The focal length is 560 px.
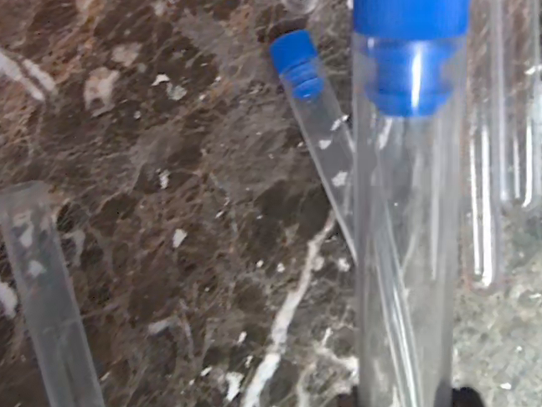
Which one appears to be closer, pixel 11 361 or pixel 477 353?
pixel 477 353

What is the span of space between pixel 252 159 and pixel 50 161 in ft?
0.24

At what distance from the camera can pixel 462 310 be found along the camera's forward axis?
0.642 feet

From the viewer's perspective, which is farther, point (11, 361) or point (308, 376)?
point (11, 361)

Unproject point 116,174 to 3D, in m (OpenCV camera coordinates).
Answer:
(-0.053, -0.012, 0.223)

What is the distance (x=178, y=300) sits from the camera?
0.22 metres

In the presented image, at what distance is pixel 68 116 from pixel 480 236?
0.509 feet

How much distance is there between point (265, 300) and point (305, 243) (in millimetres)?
23

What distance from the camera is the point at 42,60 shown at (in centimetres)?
22.8

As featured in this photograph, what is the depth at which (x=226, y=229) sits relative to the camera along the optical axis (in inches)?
8.42

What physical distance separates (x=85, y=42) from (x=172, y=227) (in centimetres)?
7.3

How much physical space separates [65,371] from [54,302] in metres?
0.02

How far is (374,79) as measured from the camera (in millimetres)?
69

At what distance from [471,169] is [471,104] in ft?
0.07

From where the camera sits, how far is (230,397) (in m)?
0.22

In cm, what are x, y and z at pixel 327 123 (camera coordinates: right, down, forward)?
(2.0, -2.7, 19.7)

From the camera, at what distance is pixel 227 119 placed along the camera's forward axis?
0.697 feet

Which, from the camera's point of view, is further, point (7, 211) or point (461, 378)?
point (7, 211)

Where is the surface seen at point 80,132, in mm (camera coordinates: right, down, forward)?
(-67, -27, 226)

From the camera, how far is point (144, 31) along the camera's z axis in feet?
0.72

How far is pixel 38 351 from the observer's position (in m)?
0.23
